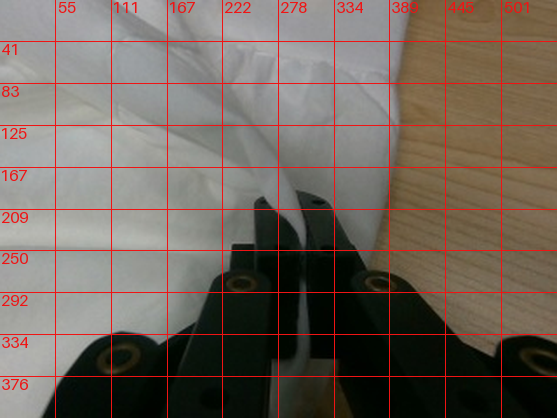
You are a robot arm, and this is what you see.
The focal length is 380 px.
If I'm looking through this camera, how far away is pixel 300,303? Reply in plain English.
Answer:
Pixel 300,303 sits about 8.2 cm away.
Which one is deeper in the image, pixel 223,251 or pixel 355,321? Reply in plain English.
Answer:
The more distant is pixel 223,251.
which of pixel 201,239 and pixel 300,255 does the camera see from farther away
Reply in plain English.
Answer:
Pixel 201,239 is more distant.
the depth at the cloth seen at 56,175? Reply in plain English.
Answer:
Roughly 11.9 cm.
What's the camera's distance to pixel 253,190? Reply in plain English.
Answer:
The depth is 10.9 cm.
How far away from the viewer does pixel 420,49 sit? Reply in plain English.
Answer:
14.9 cm, roughly.
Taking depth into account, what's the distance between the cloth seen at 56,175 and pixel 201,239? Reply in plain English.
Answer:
Estimated: 5.7 cm.
